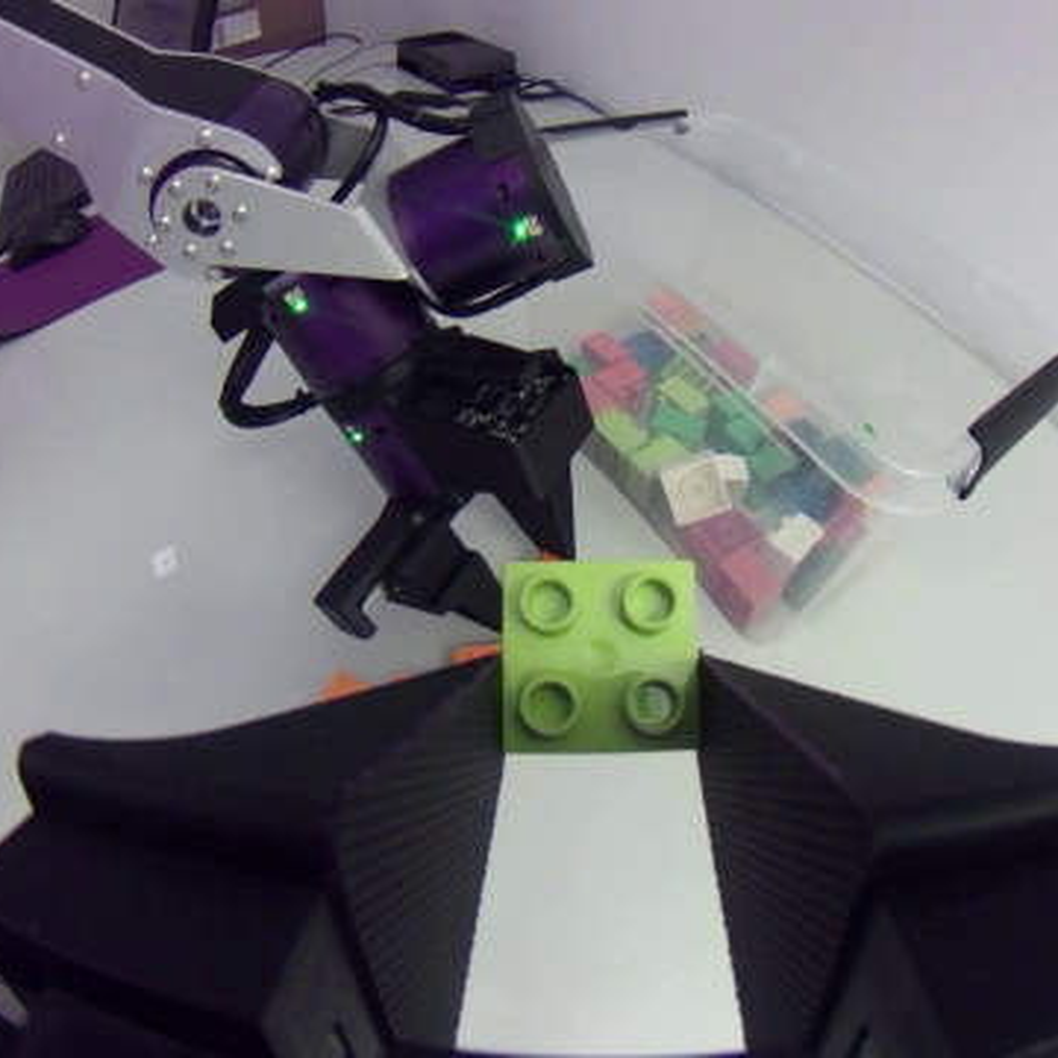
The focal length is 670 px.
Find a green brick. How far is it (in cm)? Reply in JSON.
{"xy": [595, 615], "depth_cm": 10.0}
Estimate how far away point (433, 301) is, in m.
0.22
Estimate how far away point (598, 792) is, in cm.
29.3
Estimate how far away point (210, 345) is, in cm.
46.3
